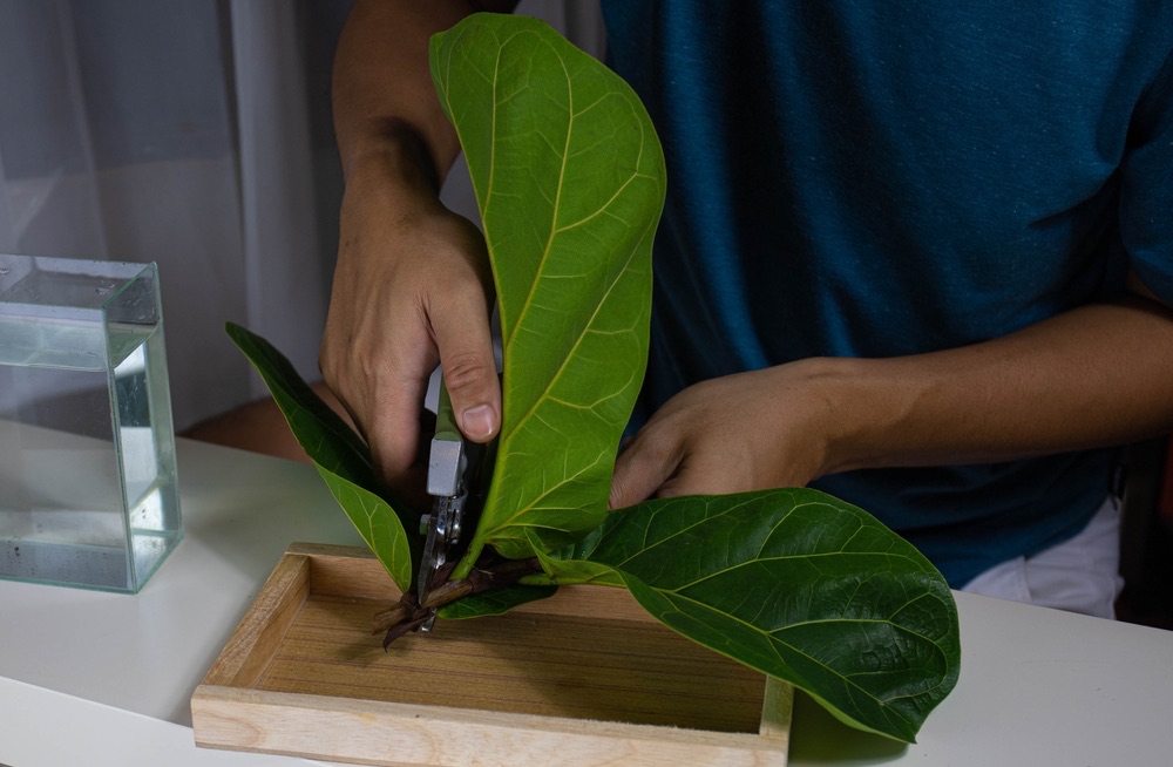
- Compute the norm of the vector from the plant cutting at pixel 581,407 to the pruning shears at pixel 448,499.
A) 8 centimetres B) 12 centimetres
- A) 8 centimetres
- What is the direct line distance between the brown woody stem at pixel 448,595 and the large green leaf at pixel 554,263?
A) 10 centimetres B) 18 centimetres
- B) 18 centimetres
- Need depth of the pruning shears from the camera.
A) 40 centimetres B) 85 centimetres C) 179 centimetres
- B) 85 centimetres
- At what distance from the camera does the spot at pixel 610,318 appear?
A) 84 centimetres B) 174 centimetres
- A) 84 centimetres
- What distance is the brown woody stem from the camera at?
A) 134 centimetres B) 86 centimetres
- B) 86 centimetres
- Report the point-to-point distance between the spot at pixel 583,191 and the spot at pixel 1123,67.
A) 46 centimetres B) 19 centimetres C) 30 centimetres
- A) 46 centimetres
